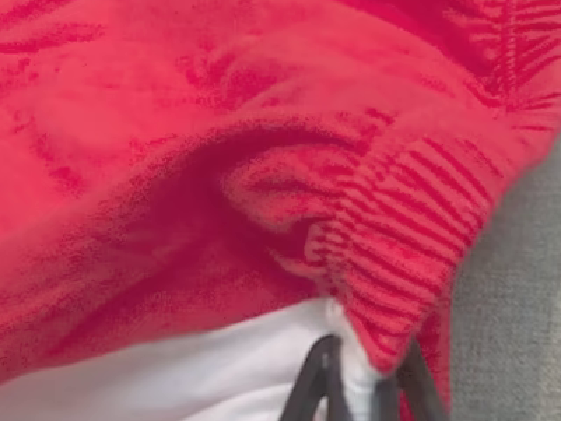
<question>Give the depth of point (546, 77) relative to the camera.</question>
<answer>About 151 mm.</answer>
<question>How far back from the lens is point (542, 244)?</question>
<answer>About 138 mm.</answer>
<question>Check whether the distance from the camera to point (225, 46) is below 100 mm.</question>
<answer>Nope.</answer>
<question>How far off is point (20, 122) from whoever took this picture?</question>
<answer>About 227 mm.</answer>
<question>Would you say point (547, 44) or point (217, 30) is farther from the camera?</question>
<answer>Point (217, 30).</answer>
